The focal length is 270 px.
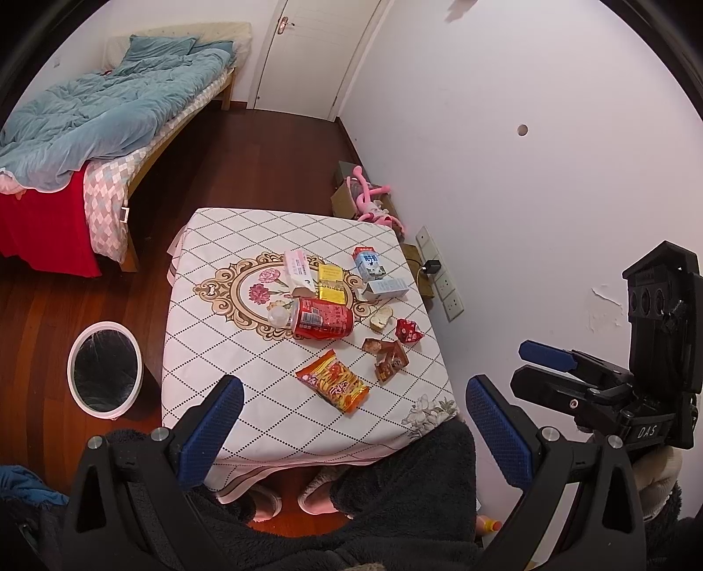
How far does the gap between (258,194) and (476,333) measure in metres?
1.254

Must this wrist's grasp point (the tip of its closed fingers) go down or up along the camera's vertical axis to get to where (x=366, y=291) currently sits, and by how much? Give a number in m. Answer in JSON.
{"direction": "up", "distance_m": 0.049}

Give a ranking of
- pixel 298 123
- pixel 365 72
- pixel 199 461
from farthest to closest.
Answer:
1. pixel 298 123
2. pixel 365 72
3. pixel 199 461

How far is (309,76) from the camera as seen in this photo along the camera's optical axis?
187.4 cm

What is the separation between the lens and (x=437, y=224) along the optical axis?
106.7 centimetres

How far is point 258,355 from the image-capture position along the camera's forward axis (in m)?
0.438

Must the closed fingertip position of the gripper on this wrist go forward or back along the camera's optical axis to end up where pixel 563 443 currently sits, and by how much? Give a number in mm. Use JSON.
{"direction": "back", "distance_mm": 73}

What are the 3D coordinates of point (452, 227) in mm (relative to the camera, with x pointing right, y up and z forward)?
(389, 277, 986)

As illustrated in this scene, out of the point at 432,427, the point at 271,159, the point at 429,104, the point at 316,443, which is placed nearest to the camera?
the point at 316,443

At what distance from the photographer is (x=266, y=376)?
42.3cm

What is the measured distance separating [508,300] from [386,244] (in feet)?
1.398

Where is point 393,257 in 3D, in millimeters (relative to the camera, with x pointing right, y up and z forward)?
(105, 108, 710)

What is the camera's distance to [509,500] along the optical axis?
64.1 centimetres

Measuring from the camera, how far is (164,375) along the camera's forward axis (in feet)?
1.160

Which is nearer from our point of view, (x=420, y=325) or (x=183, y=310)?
(x=183, y=310)

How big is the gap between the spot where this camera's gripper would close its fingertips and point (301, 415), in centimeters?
32.9

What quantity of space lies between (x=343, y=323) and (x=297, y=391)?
14.4 cm

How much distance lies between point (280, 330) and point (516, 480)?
0.460 meters

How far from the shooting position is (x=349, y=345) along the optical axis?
0.516 metres

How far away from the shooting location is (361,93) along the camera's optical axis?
5.983 feet

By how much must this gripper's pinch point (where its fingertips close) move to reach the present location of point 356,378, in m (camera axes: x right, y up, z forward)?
(0.006, -0.107, 0.332)

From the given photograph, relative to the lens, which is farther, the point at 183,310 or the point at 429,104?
the point at 429,104

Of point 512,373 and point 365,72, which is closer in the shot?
point 512,373

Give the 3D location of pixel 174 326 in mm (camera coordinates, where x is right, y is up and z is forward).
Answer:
(-319, -50, 401)

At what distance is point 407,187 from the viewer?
1.276 metres

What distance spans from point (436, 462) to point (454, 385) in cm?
58.4

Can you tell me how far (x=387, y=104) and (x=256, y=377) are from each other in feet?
5.866
